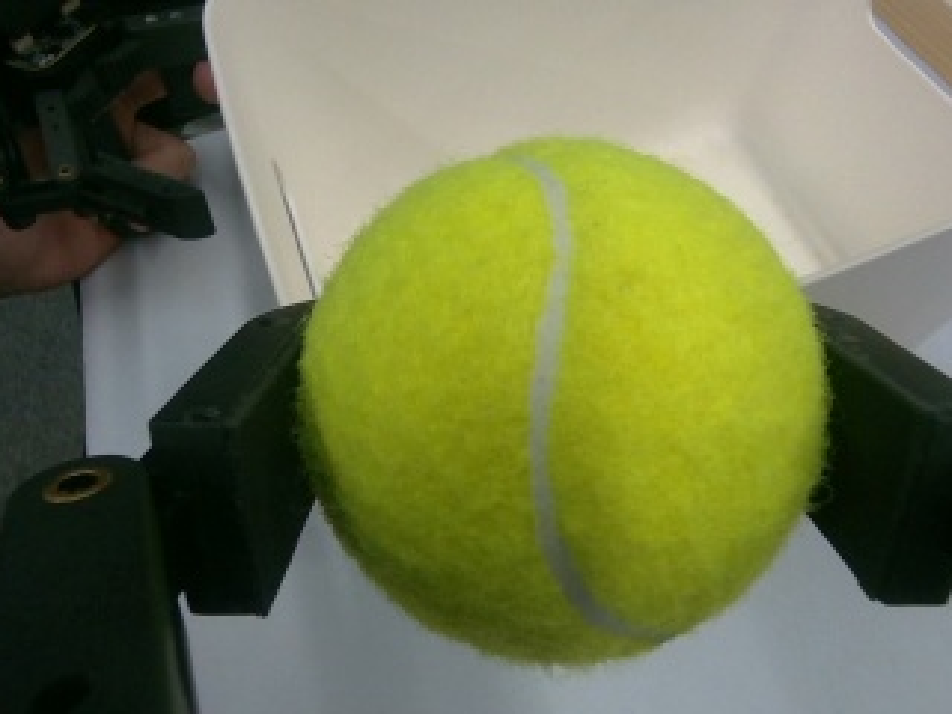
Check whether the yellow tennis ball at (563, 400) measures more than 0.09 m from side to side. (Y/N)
N.

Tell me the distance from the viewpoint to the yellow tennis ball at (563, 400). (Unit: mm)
The yellow tennis ball at (563, 400) sits about 65 mm away.

